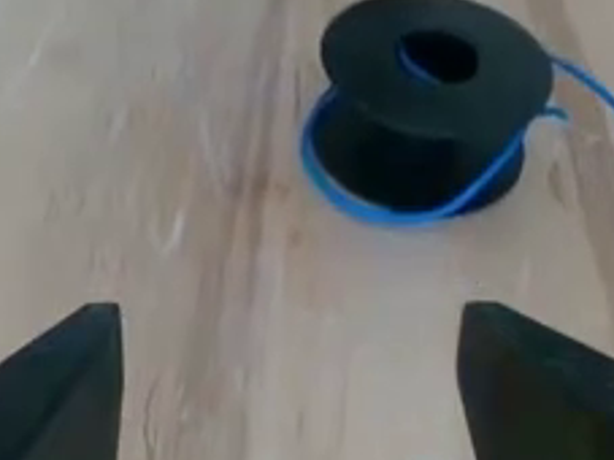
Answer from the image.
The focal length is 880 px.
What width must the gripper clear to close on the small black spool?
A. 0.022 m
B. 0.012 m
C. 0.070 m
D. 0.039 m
C
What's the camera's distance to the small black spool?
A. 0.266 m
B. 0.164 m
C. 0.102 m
A
